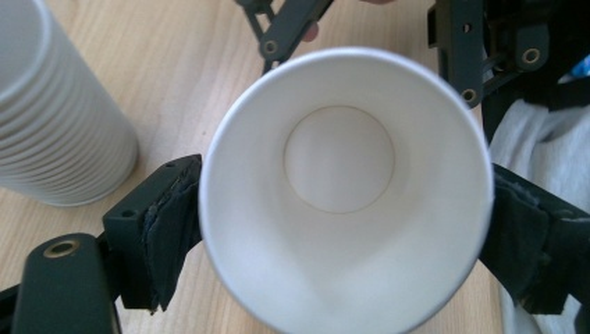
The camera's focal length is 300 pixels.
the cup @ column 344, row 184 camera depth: 11.7 cm
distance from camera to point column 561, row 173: 22.9 cm
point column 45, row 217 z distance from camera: 18.1 cm
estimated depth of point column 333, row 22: 26.9 cm
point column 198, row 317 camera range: 17.4 cm
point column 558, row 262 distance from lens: 6.3 cm
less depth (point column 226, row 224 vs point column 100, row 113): point column 226, row 224
